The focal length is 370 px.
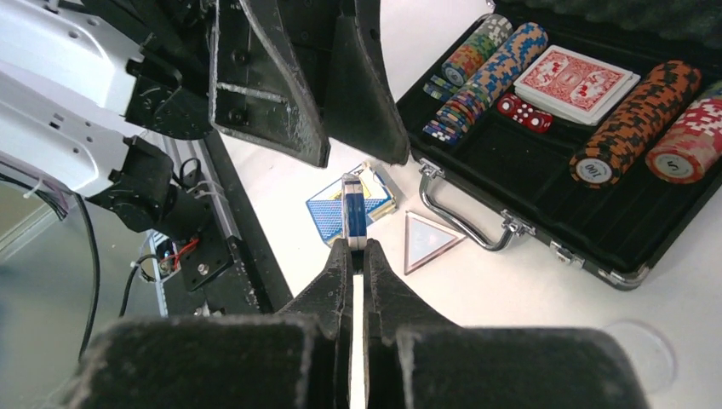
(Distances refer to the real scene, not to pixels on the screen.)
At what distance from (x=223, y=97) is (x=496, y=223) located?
0.898 ft

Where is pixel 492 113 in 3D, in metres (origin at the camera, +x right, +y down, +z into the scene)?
(0.138, -0.098, 0.393)

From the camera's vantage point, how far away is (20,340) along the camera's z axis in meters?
0.558

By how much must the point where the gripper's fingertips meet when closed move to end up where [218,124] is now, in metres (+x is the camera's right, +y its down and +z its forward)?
(-0.074, -0.058, 0.041)

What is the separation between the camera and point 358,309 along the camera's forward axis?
3.17 inches

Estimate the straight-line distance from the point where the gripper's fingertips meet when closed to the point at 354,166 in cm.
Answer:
31.7

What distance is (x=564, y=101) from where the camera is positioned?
0.359 m

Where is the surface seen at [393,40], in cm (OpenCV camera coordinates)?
(4.4, -24.6, 54.9)

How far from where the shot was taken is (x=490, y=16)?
0.428m

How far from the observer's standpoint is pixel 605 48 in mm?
358

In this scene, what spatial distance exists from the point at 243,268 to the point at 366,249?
0.357 m

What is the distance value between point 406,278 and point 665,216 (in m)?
0.221

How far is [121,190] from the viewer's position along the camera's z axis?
39.4 centimetres

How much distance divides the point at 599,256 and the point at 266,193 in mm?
386

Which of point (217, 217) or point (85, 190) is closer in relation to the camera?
point (85, 190)

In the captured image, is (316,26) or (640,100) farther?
(640,100)

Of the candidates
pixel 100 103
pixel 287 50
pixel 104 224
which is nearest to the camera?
pixel 287 50

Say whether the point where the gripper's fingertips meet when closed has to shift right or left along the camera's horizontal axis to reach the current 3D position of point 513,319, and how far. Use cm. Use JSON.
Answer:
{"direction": "right", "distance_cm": 13.0}

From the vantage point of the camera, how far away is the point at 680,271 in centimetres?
28.4

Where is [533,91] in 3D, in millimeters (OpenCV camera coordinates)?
(175, -117, 378)

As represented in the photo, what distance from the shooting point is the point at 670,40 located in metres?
0.335

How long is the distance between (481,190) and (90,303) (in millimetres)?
571

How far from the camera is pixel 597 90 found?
0.350 metres

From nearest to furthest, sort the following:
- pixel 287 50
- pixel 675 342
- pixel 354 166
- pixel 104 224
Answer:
pixel 287 50, pixel 675 342, pixel 354 166, pixel 104 224

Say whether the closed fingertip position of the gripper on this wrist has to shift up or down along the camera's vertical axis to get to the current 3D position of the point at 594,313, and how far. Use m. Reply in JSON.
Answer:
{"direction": "down", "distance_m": 0.071}

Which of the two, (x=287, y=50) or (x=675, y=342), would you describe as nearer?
(x=287, y=50)

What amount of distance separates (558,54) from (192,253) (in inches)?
19.59
